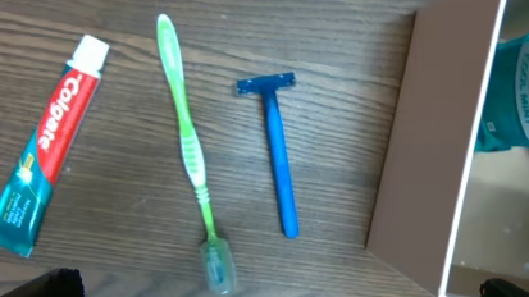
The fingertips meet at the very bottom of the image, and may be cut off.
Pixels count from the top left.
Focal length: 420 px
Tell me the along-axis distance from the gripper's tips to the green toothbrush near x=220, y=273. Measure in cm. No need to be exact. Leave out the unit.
13
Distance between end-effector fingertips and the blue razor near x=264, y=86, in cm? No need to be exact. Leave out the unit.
20
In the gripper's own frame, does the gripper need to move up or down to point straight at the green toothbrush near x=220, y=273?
down
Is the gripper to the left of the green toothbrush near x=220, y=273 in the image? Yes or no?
no
